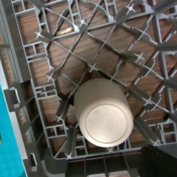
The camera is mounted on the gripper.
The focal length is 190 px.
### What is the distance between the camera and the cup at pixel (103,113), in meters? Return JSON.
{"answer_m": 0.200}

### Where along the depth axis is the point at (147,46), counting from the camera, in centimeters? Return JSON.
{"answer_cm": 30.2}

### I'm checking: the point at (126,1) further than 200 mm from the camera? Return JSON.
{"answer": true}

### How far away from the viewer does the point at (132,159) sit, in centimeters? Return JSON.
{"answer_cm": 30.4}

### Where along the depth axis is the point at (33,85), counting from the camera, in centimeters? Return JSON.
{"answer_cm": 29.6}

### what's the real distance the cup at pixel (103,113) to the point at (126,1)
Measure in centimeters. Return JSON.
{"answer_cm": 18.0}

